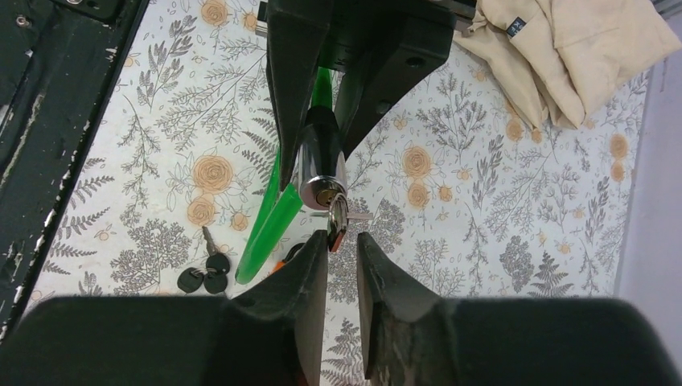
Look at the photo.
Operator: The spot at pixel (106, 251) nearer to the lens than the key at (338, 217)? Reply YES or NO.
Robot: NO
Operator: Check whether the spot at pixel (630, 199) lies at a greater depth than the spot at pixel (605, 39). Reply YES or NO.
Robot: YES
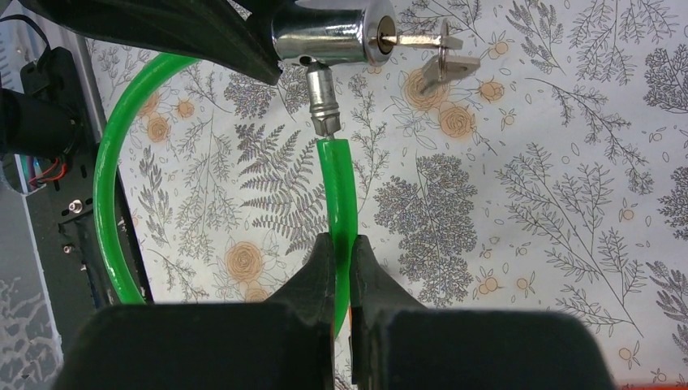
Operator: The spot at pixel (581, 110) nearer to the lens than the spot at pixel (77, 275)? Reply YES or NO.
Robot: YES
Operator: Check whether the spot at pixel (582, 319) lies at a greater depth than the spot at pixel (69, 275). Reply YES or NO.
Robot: NO
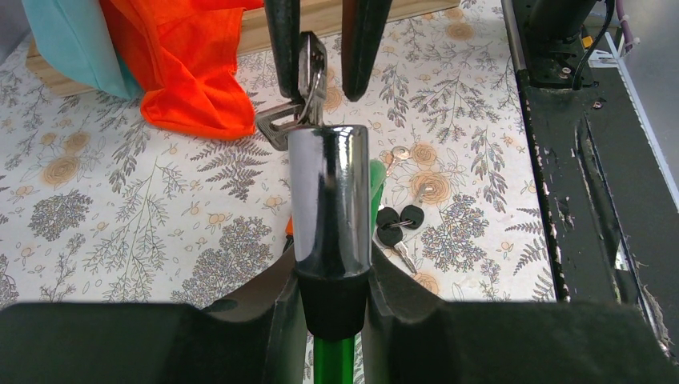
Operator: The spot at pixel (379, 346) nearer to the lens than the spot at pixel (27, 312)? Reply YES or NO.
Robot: NO
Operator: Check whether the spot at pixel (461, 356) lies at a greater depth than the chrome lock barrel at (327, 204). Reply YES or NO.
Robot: NO
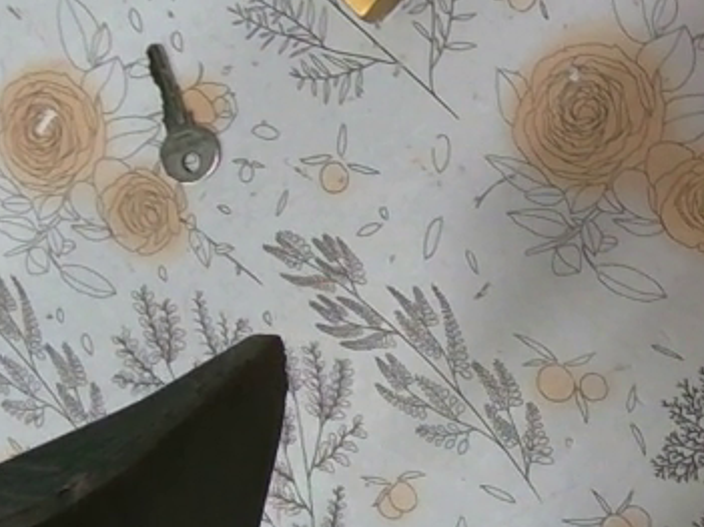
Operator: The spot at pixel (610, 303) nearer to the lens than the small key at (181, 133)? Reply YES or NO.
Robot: YES
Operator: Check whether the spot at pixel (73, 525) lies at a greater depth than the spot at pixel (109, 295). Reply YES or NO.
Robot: NO
